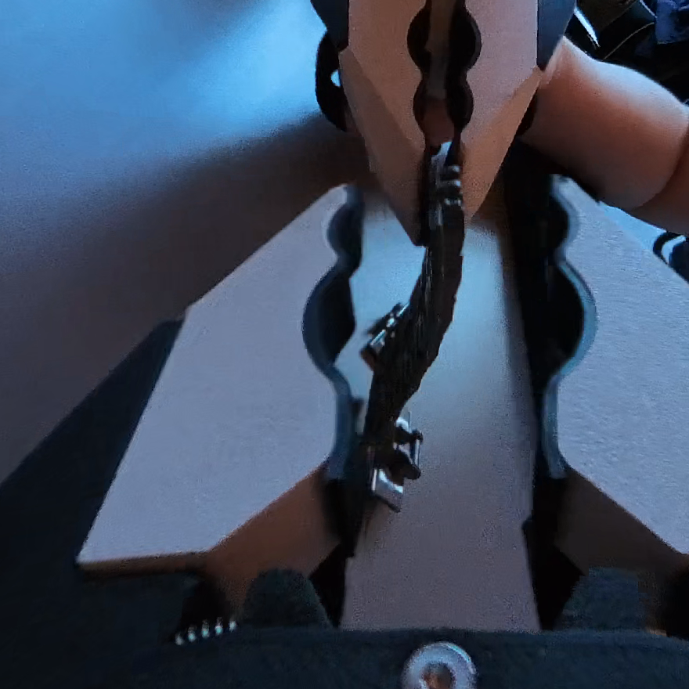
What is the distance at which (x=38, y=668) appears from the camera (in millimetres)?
66

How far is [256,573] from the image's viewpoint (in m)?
0.074

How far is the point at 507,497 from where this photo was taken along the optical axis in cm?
23.4

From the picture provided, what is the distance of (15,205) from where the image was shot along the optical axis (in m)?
0.164

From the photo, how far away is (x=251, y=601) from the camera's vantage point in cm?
6.6

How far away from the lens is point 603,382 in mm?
79

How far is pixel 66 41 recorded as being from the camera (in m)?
0.199

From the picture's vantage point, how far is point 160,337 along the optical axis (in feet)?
0.322

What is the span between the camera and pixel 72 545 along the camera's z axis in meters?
0.075
